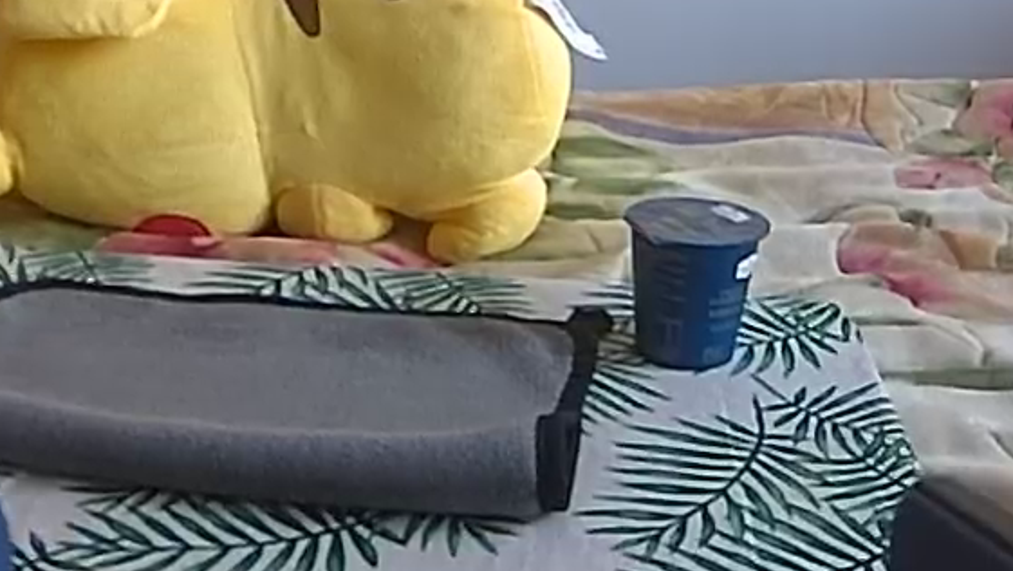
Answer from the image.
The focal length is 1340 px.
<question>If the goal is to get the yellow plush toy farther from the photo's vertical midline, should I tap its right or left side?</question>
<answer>right</answer>
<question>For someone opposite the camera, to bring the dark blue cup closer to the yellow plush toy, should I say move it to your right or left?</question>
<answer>right</answer>
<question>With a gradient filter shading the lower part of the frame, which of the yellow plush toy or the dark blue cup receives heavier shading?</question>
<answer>the dark blue cup</answer>
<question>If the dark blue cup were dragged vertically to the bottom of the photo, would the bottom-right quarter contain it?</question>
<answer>yes</answer>
